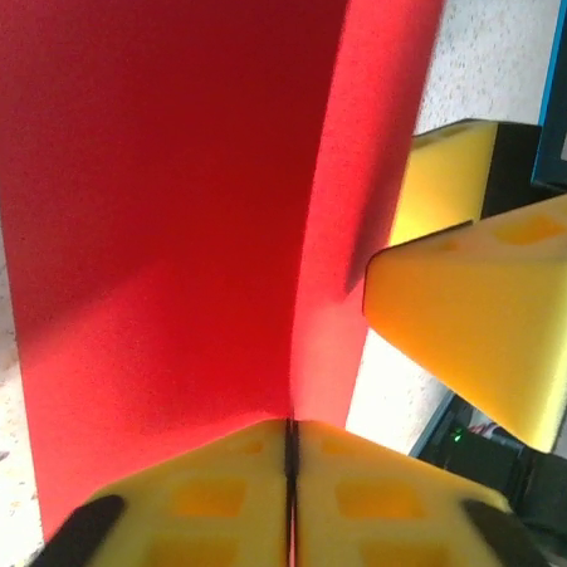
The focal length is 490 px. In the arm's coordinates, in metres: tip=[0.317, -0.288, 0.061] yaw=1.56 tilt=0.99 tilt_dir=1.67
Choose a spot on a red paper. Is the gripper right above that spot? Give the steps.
Red paper: at (157, 92)
Spot straight below the gripper: (120, 361)
Gap right in the image ~ -0.007 m, ignoring height (the point only appears right of the landing spot because of the viewpoint)
Gap up in the image ~ 0.063 m
Image right, in the arm's axes = (cos(yaw), sin(yaw)) = (cos(1.56), sin(1.56)) = (0.011, 1.000)
Image up, in the arm's axes = (-sin(yaw), cos(yaw)) = (-1.000, 0.011)
Move = gap right * image right + gap up * image up = -0.007 * (0.011, 1.000) + 0.063 * (-1.000, 0.011) = (-0.063, -0.006) m
Goal = tip + move = (0.317, -0.288) + (-0.063, -0.006) = (0.254, -0.294) m
Distance to move = sqrt((-0.063)**2 + (-0.006)**2) = 0.063 m
Lined up (within 0.02 m)? 0.063 >= 0.02, so no
